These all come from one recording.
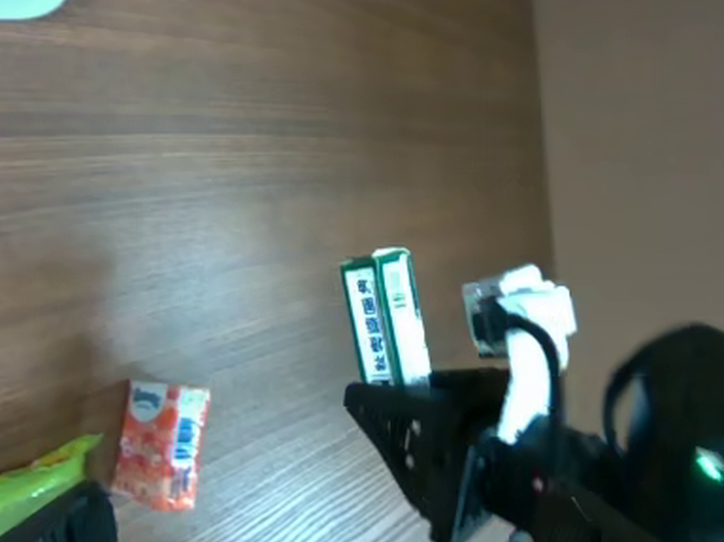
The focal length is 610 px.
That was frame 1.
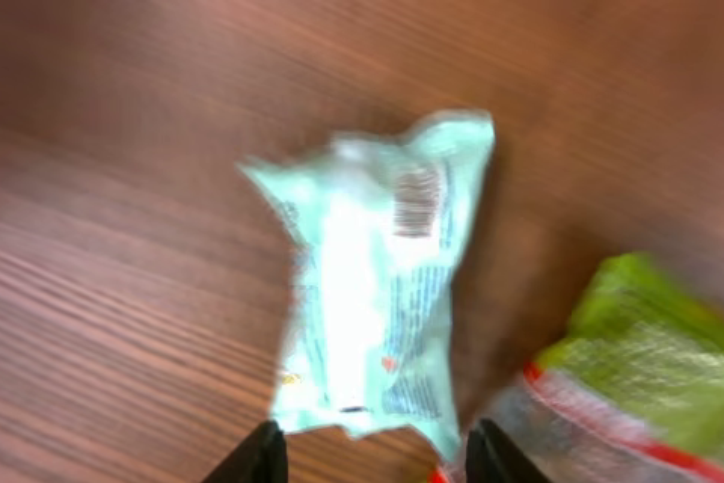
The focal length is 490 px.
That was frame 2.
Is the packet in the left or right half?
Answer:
right
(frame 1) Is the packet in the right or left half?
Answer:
left
